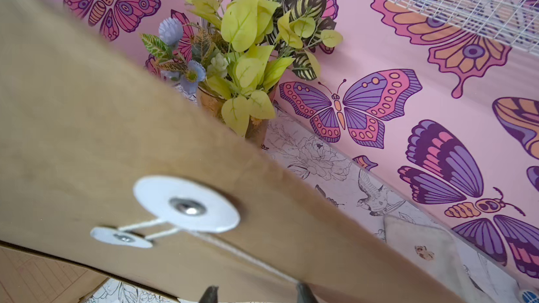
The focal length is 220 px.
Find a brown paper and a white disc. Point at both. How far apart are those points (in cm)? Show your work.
Brown paper: at (65, 124), depth ≈ 4.9 cm
White disc: at (183, 202), depth ≈ 6.3 cm
Gap in the image plane ≈ 2.8 cm
Depth gap = 6.3 − 4.9 = 1.4 cm
Straight-line distance = √(gap in the image plane² + depth gap²) = √(2.8² + 1.4²) = 3.1 cm
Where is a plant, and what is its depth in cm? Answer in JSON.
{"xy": [261, 24], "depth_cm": 35.5}
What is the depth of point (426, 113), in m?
0.408
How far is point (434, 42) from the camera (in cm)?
35.4
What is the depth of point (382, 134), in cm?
48.2
